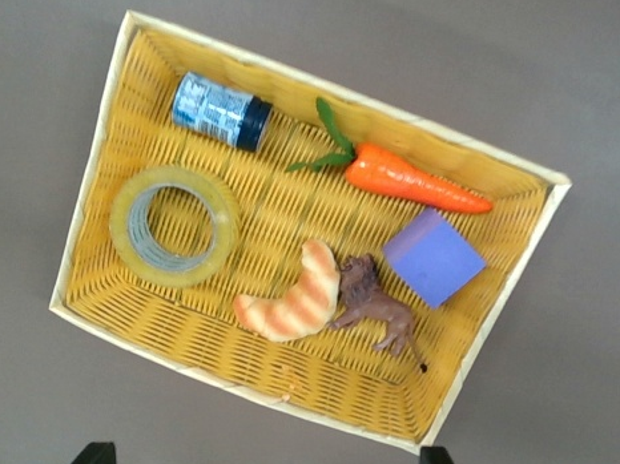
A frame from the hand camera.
After turning this image 90 degrees to the left, is the tape in the bottom or top half?
(1) bottom (2) top

(1)

Which way should a wrist camera swing, right or left, to re-center its view from the tape to the toy carrot?
(1) left (2) right

(2)

If your eyes travel up the frame, which of the tape or the toy carrot is the final one they meet?
(1) the tape (2) the toy carrot

(2)

